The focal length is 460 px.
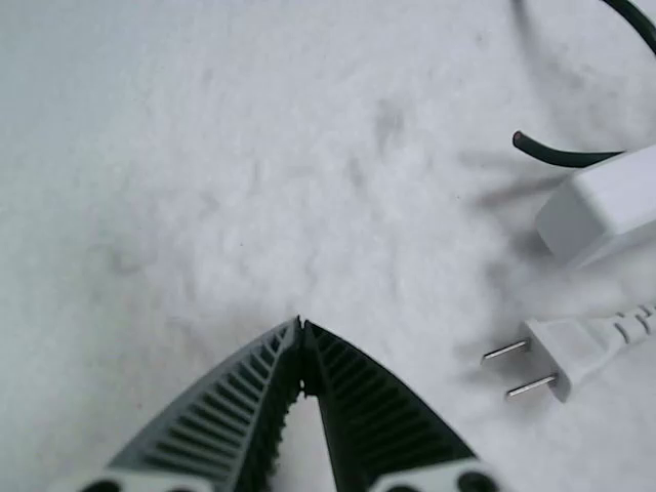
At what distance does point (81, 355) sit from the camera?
0.147 metres

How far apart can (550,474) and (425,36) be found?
138mm

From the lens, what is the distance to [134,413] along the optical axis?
5.50 inches

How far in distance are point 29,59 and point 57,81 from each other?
18 mm

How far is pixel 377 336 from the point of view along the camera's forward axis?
13.6 centimetres

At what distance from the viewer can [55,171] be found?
166 millimetres

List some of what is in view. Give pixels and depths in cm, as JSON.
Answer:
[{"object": "loose white two-prong plug", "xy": [562, 359], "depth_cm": 12.0}, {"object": "white outlet block", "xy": [605, 205], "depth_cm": 11.1}]

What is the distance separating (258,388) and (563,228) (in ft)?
0.295

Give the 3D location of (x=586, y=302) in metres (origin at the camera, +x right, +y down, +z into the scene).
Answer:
(0.075, 0.017, 0.131)

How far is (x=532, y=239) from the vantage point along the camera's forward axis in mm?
138

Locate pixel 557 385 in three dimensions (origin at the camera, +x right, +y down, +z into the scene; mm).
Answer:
(62, 38, 122)

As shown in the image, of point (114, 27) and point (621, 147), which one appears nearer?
point (621, 147)

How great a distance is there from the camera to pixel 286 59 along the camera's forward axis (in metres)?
0.164

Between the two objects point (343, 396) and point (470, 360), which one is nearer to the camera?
point (343, 396)

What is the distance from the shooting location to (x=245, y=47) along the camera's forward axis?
16.8cm

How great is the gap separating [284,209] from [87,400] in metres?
0.084

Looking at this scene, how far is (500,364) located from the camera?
0.427ft
